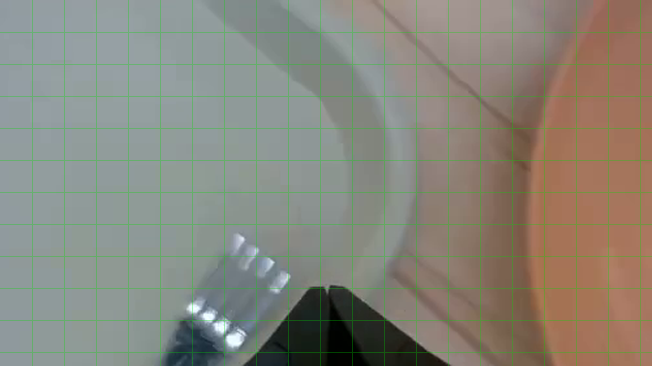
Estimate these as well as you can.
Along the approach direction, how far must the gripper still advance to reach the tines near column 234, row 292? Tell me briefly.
Looks like 49 mm.
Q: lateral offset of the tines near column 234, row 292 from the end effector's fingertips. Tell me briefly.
29 mm to the left, approximately.
